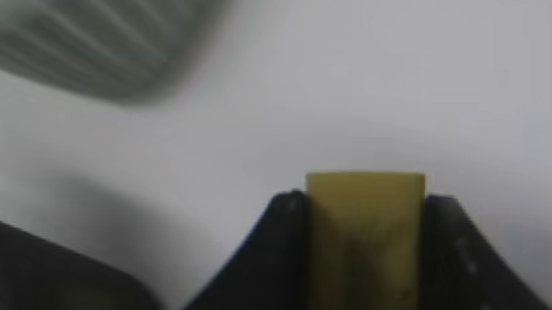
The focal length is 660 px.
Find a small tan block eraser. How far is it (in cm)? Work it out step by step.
Position in the image: (365, 271)
Opposite edges: (311, 271), (418, 272)
Span in pixels = √((418 - 311)² + (272 - 271)²) = 107 px
Actual span ≈ 1.8 cm
Distance = focal length · actual span / span in pixels = 660 · 1.8 / 107 = 11.1 cm
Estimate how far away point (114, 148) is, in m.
0.34
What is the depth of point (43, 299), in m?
0.20
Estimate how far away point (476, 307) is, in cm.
8.2
